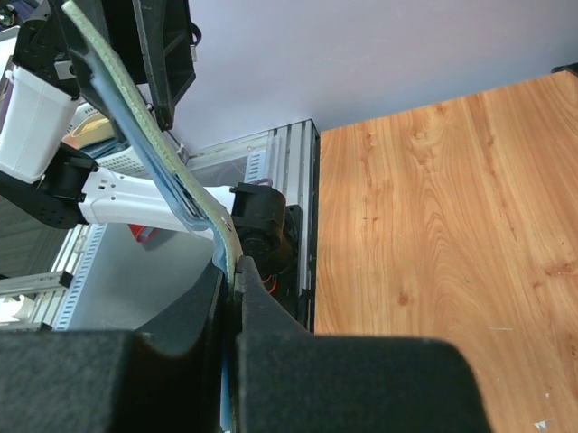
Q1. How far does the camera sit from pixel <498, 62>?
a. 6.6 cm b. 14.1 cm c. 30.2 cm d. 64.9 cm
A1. d

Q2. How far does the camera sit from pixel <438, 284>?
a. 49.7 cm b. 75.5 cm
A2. a

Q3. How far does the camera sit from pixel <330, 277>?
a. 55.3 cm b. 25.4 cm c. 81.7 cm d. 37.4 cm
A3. a

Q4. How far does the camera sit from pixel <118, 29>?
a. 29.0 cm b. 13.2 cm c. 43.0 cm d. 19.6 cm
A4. d

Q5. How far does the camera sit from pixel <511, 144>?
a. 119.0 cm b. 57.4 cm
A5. b

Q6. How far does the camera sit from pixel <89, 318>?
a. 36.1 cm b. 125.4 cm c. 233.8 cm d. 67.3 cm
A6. d

